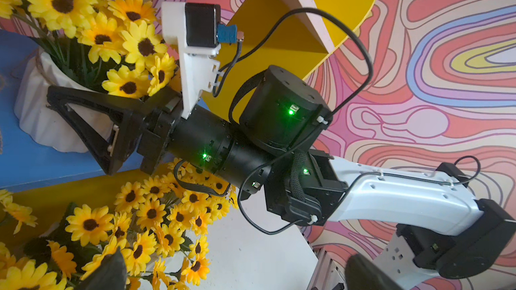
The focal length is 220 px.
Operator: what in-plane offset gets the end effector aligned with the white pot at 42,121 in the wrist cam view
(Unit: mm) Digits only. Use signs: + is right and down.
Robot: (-177, -8)
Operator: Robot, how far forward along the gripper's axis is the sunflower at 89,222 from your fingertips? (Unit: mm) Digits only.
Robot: 92
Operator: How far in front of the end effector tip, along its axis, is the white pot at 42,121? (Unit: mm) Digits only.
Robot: 129
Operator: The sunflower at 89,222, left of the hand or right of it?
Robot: left
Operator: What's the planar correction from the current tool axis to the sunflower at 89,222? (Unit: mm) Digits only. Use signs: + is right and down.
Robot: (-135, 71)
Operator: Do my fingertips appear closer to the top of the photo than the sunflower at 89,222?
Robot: no
